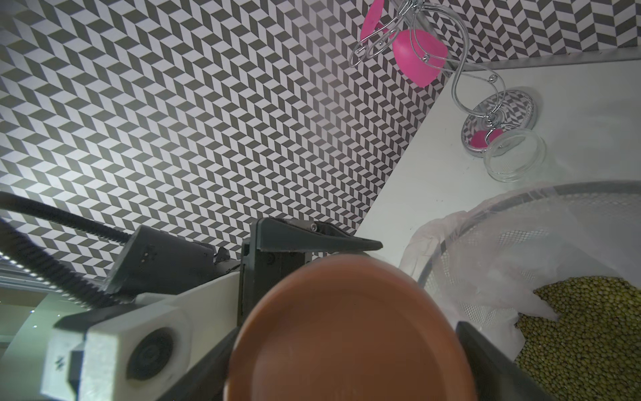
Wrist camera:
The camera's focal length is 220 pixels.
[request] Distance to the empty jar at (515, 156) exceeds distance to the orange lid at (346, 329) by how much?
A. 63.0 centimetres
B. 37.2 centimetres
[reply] B
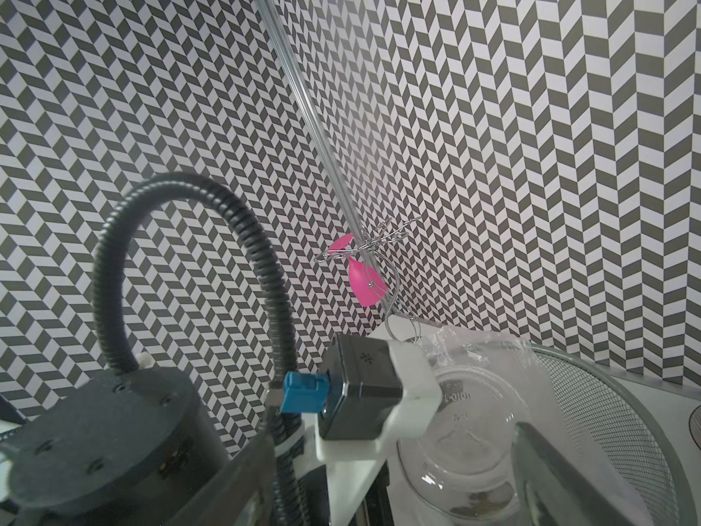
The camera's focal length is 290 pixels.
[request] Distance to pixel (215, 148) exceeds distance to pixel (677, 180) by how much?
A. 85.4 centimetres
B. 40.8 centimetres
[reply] B
